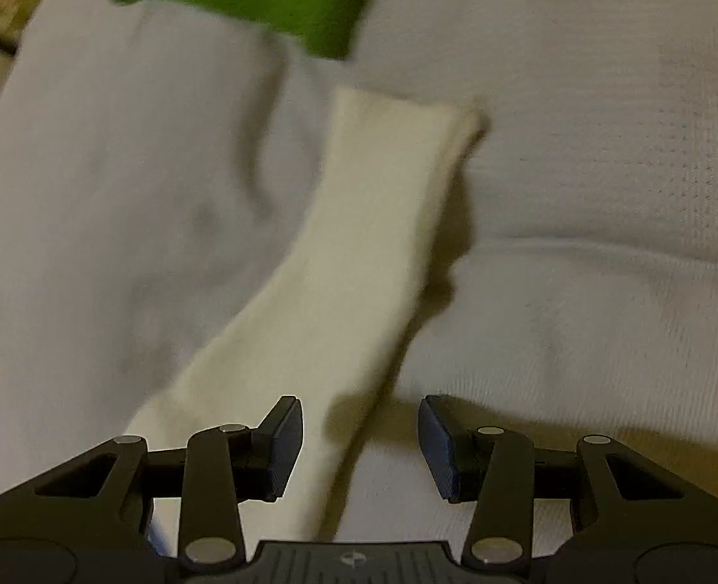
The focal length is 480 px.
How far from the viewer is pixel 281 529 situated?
156 mm

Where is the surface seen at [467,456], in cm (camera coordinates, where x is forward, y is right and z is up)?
(9.5, 2.3, -3.4)

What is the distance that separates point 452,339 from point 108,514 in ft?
0.34

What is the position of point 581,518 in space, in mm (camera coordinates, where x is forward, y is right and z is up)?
(73, 40, -40)

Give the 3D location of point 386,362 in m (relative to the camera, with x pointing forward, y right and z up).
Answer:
(0.147, 0.009, -0.022)

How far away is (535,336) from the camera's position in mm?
125

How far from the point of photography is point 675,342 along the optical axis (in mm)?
101

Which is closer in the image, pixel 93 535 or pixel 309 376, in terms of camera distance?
pixel 93 535

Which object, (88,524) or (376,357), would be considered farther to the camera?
(376,357)

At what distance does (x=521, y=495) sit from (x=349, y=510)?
0.308 feet

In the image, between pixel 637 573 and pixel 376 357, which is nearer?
pixel 637 573

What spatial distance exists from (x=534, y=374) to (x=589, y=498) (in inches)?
2.10

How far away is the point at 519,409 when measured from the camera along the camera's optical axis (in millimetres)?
123

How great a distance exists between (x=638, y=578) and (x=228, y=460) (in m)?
0.07

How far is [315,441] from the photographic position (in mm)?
153

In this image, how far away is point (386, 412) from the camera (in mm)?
148

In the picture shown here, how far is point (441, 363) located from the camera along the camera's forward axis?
5.52 inches

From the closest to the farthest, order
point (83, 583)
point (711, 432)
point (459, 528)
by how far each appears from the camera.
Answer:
point (83, 583) → point (711, 432) → point (459, 528)

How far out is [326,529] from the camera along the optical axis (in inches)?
6.08

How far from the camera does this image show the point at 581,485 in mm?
78

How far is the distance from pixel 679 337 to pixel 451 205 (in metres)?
0.08

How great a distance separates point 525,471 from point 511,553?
0.02 metres

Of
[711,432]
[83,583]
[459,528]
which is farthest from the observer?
[459,528]
